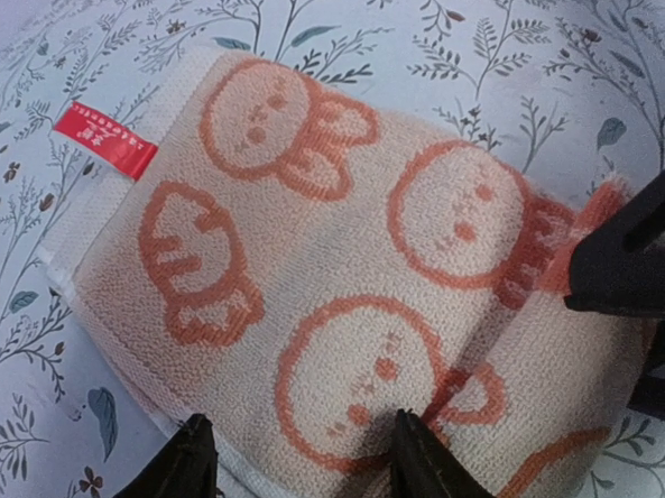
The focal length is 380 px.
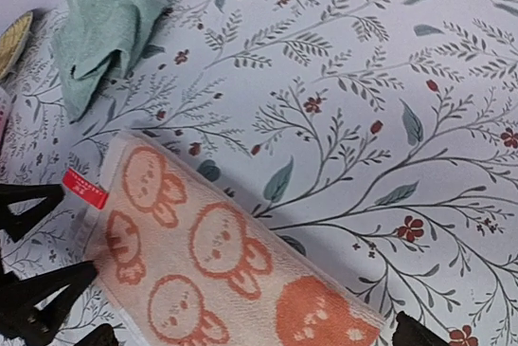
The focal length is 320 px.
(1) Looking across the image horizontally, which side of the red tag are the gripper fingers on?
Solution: right
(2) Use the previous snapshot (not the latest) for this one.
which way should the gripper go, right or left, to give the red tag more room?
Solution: right
